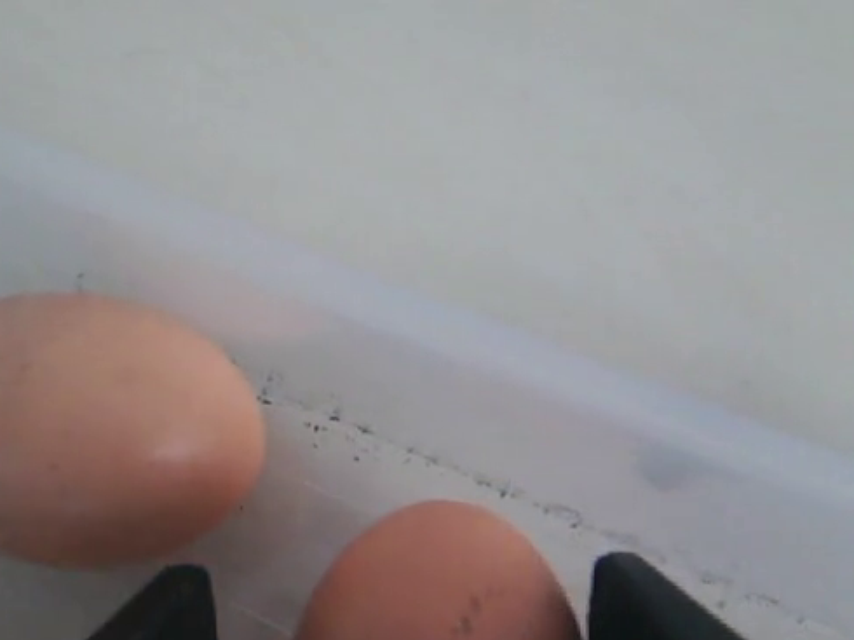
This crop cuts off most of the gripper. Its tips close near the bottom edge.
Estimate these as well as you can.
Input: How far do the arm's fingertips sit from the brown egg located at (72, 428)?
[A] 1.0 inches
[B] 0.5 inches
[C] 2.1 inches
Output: C
